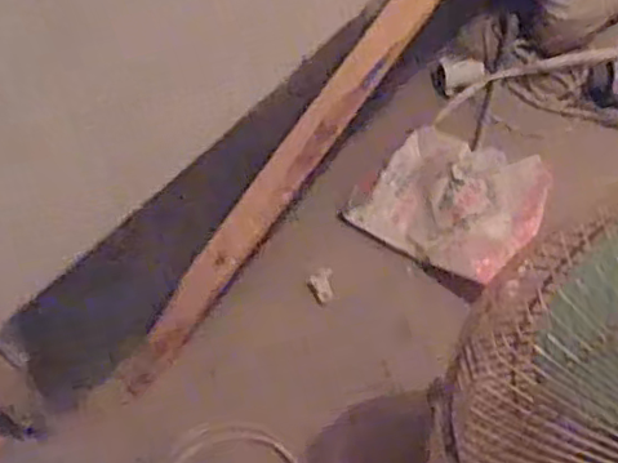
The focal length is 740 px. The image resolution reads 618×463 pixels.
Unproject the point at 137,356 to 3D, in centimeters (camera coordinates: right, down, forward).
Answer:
(-18.4, 13.4, 79.1)

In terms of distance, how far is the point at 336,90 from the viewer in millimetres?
798

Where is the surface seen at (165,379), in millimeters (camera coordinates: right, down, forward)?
(-160, 165, 820)

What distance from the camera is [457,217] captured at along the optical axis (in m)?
0.837

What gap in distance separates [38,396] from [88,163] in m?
0.237

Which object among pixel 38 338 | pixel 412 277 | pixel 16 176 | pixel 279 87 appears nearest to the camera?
pixel 16 176

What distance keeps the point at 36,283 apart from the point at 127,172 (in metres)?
0.125

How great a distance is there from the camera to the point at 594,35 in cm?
96.4

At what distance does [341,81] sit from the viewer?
0.792 metres

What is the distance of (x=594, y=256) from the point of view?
0.408 meters

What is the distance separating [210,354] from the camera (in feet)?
2.775

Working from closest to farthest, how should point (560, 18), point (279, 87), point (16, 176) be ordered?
1. point (16, 176)
2. point (279, 87)
3. point (560, 18)

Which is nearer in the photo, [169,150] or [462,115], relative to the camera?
[169,150]

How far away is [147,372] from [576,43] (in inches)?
26.65

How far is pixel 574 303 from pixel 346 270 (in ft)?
1.561

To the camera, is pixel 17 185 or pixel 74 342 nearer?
pixel 17 185

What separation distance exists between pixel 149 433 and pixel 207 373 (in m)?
0.092

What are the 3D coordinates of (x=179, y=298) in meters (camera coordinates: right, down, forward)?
(-0.140, 0.073, 0.802)

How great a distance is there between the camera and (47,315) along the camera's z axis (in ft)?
2.203

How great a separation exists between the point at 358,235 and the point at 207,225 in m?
0.197

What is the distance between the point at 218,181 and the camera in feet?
2.478

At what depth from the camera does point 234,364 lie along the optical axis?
2.811 ft

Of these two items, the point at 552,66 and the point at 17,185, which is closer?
the point at 17,185
